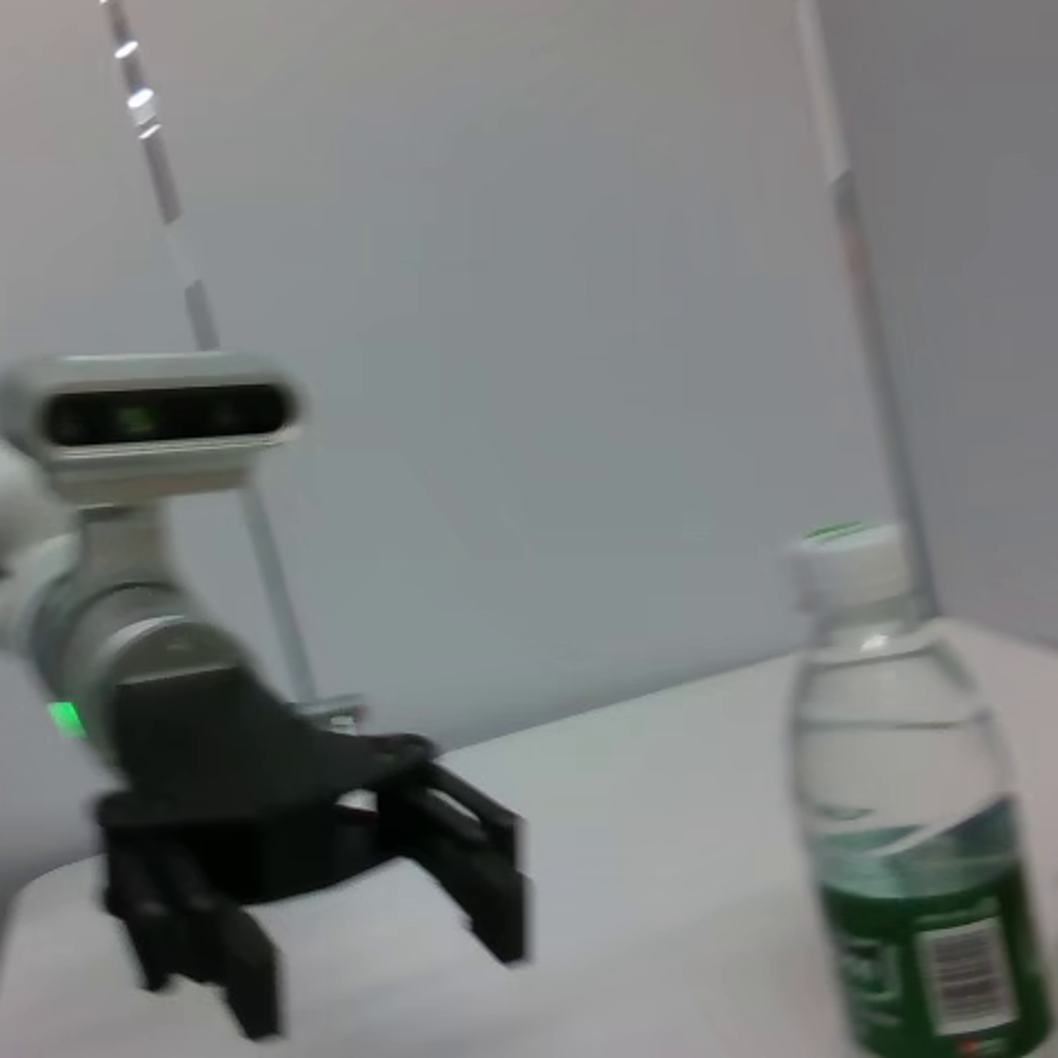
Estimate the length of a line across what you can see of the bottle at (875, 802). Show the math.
True size ≈ 5.6 cm
Edges: (800, 816), (1008, 779)
Apparent size = √((1008 - 800)² + (816 - 779)²) = 211 px
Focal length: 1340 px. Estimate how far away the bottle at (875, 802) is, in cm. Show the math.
Depth = focal length × true size / apparent size = 1340 × 5.6 / 211 = 35.6 cm
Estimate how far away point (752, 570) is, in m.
0.864
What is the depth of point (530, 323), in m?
0.818
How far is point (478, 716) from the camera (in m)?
0.848
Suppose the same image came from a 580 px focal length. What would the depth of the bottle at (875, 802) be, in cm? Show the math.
Depth = focal length × true size / apparent size = 580 × 5.6 / 211 = 15.4 cm
